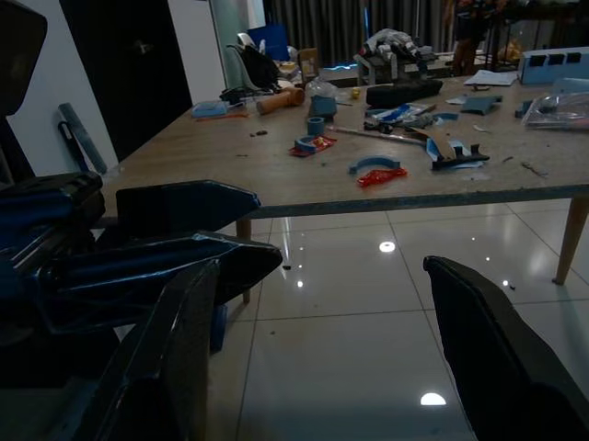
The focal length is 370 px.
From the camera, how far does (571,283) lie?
1.123 metres

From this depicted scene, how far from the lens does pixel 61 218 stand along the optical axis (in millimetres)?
125

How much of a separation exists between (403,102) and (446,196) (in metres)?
0.439

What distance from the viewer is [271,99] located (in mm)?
848

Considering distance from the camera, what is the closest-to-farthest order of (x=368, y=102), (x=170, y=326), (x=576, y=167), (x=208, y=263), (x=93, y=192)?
(x=170, y=326), (x=208, y=263), (x=93, y=192), (x=576, y=167), (x=368, y=102)

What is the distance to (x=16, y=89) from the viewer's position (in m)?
0.137

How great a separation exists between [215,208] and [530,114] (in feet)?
1.938

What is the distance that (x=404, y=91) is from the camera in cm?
77.5

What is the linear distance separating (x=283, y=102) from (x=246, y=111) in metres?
0.089

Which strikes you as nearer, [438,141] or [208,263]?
[208,263]

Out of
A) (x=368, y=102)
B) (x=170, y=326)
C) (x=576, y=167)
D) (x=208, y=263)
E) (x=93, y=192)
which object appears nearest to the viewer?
(x=170, y=326)

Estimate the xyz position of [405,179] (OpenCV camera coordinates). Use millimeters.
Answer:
(131, -43, 443)

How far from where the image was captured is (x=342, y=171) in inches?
19.11

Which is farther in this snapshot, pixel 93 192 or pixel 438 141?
pixel 438 141

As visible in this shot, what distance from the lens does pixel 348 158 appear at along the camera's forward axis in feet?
1.728

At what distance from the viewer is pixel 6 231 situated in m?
0.118

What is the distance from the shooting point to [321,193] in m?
0.438

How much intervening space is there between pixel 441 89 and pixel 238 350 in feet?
2.850

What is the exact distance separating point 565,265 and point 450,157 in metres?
0.866

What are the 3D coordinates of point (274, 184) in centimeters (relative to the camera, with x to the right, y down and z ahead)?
(-2.6, -4.0, 47.4)

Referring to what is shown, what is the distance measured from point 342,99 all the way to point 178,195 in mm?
762

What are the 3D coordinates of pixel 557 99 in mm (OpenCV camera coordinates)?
(411, -182, 584)

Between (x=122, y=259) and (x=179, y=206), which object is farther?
(x=179, y=206)
